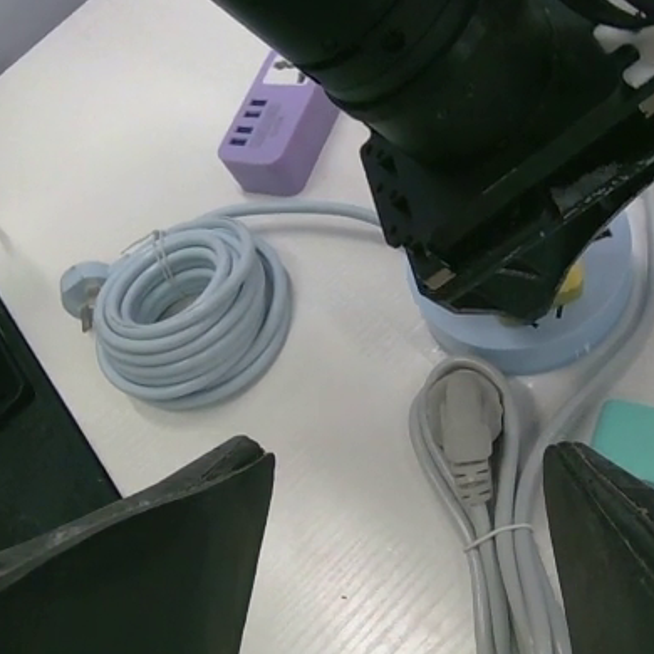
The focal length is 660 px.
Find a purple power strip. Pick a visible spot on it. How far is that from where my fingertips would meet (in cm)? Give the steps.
Where the fingertips would meet: at (405, 449), depth ≈ 14.9 cm
Purple power strip: at (280, 128), depth ≈ 39.2 cm
Ahead = object depth - fingertip depth = 39.2 - 14.9 = 24.3 cm
Right of the fingertips ≈ -7.9 cm
Down from the fingertips ≈ -16.1 cm
Distance = sqrt(ahead^2 + right^2 + down^2) = sqrt(24.3^2 + (-7.9)^2 + (-16.1)^2) = 30.2 cm
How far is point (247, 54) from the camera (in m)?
0.481
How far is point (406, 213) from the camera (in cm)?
21.1
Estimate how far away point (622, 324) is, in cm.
30.9
